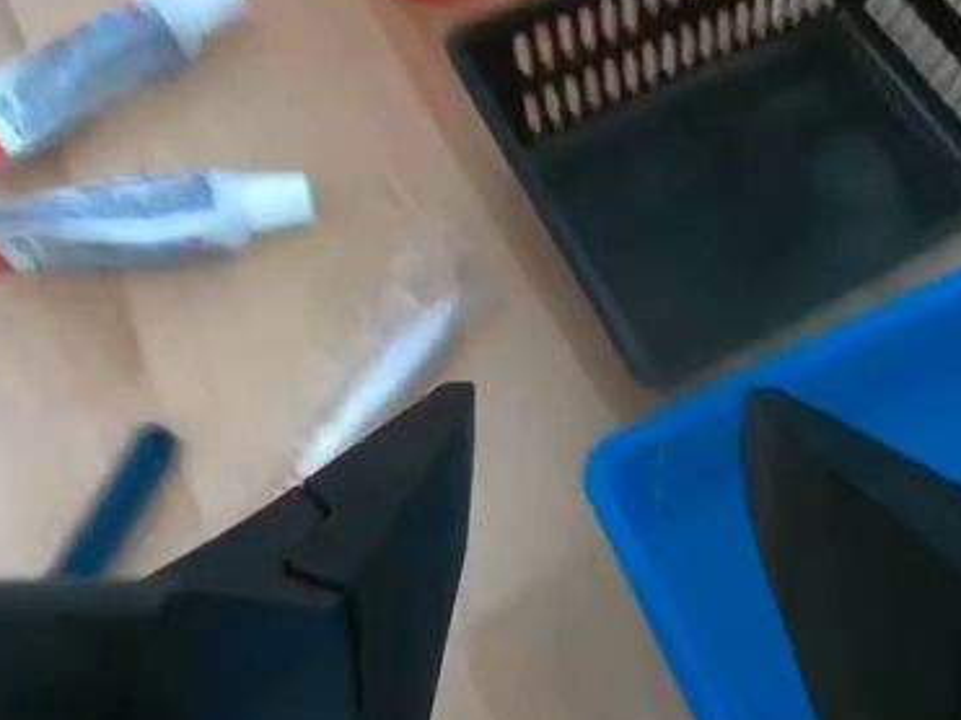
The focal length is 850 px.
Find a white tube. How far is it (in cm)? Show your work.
Position in the image: (164, 218)
Endpoints: (121, 177), (127, 267)
Size in pixels = sqrt((127 - 121)^2 + (267 - 177)^2) = 90 px
Actual size: about 2.6 cm
Depth = focal length * actual size / size in pixels = 850 * 2.6 / 90 = 24.6 cm
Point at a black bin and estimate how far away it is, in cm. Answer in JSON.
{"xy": [778, 99], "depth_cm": 27.2}
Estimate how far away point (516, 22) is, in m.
0.226
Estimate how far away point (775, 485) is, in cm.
9.5
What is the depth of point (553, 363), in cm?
24.2
